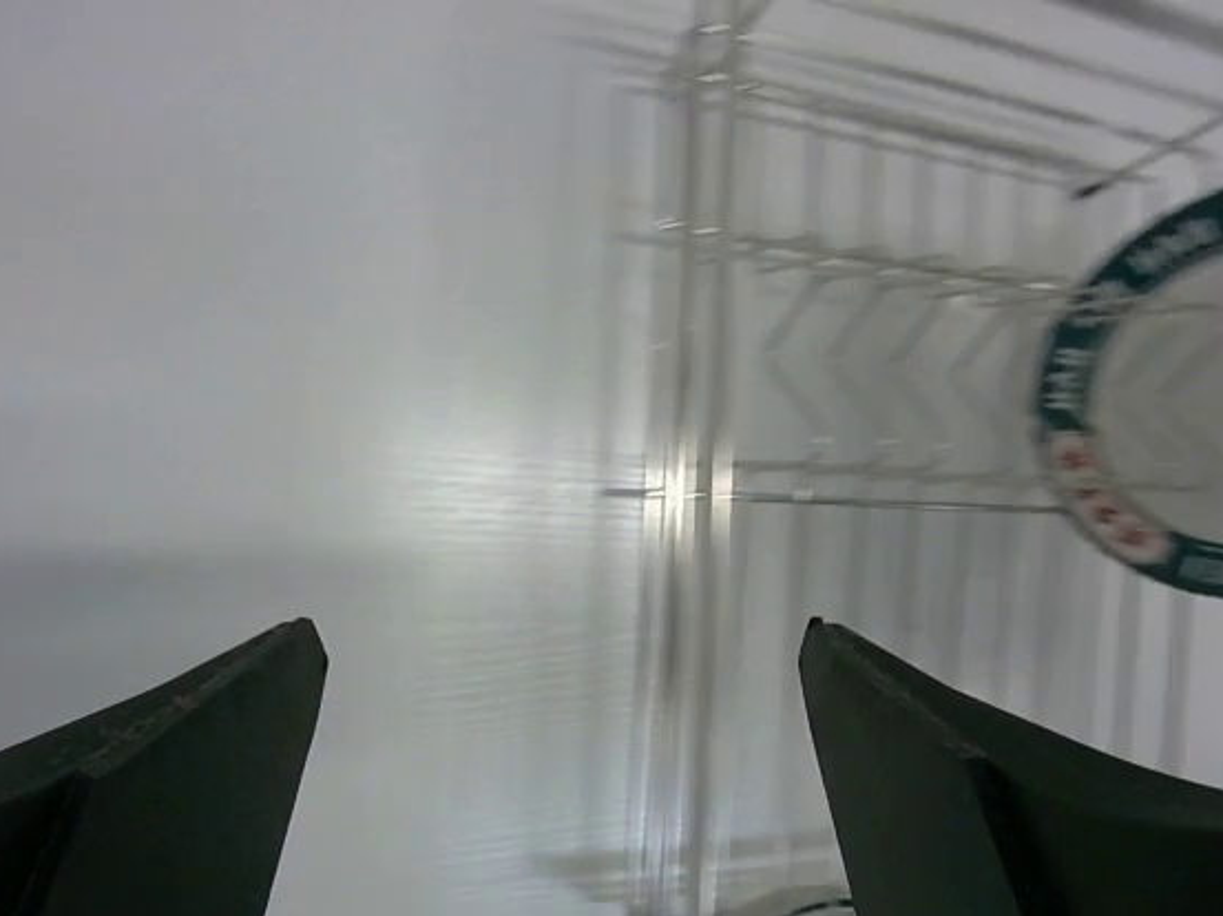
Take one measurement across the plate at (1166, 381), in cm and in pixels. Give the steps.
Real span ≈ 16.7 cm
Edges: (1163, 217), (1163, 583)
Apparent span = 583 - 217 = 366 px
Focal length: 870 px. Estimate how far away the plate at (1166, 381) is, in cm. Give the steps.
Distance from the camera = focal length * real span / apparent span = 870 * 16.7 / 366 = 39.7 cm
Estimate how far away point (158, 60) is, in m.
0.302
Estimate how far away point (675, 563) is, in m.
0.382
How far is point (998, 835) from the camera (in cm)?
7.8
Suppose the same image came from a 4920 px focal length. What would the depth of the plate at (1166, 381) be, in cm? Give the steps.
Distance from the camera = focal length * real span / apparent span = 4920 * 16.7 / 366 = 224.5 cm
